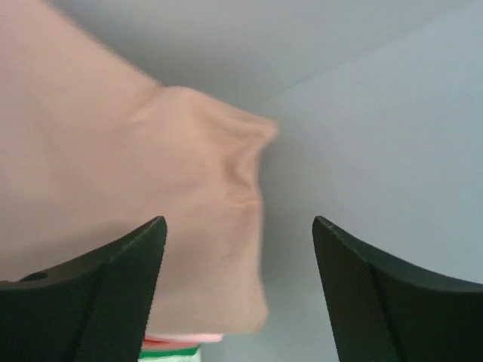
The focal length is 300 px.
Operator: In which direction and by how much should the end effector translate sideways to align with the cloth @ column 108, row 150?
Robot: left: 3.6 in
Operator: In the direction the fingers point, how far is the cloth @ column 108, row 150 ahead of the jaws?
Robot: 2.7 in
